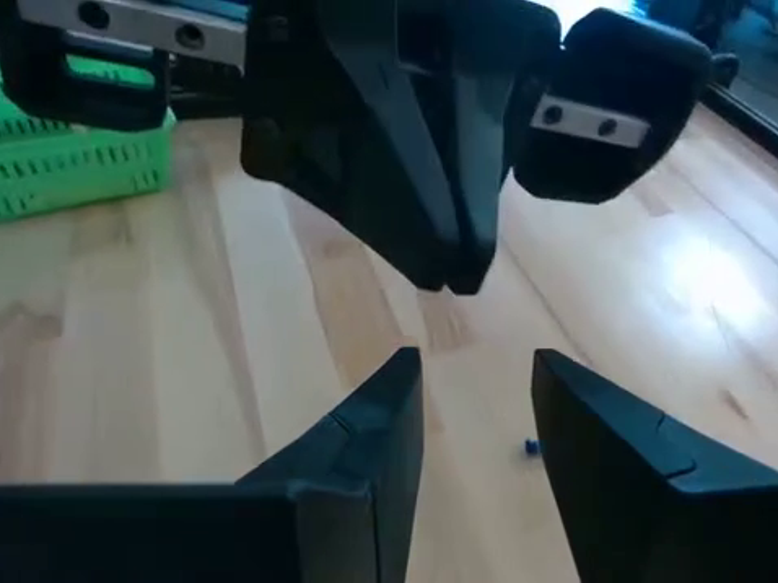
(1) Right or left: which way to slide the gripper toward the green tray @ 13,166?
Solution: Should be left.
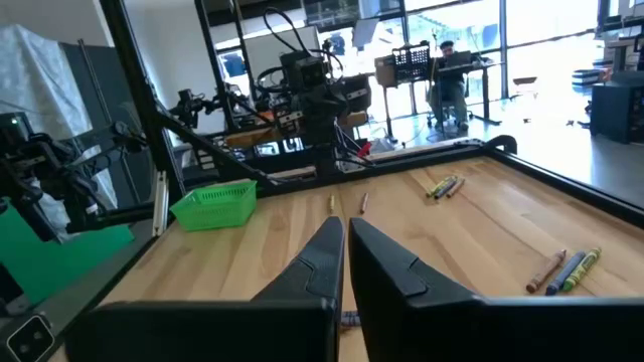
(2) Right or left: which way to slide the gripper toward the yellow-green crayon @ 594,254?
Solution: Should be right.
